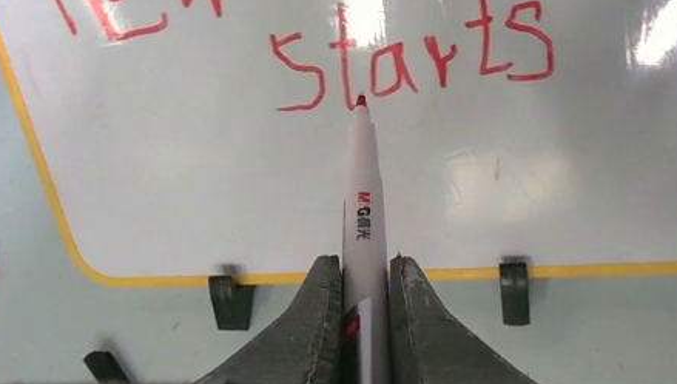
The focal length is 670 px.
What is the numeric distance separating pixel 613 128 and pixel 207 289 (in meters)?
0.24

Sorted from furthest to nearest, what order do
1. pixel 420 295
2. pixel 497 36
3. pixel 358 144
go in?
pixel 497 36
pixel 358 144
pixel 420 295

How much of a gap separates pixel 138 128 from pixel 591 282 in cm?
24.2

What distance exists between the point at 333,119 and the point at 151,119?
9.5 centimetres

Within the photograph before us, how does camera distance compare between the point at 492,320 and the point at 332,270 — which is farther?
the point at 492,320

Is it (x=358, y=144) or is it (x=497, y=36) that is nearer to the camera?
(x=358, y=144)

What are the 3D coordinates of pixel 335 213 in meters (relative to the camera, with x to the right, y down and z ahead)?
(-0.001, 0.011, 0.331)

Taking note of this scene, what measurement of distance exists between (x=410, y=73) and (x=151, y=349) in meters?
0.22

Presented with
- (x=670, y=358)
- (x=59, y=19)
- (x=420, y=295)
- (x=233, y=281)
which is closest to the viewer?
(x=420, y=295)

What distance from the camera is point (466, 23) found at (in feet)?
0.91

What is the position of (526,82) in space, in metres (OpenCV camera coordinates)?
(0.081, -0.047, 0.280)

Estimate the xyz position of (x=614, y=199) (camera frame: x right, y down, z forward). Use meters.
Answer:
(0.123, 0.003, 0.289)

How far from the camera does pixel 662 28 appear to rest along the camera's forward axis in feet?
0.84

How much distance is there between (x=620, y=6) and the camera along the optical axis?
257 millimetres

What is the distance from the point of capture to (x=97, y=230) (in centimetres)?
37.6

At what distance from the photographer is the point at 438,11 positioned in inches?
10.96

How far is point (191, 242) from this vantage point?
362 mm

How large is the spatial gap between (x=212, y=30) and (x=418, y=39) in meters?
0.10

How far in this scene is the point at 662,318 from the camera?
0.31 meters

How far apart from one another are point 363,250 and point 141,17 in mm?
222

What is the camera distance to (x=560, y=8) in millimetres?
264

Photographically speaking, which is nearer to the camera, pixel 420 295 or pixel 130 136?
pixel 420 295

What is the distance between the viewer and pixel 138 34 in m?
0.32
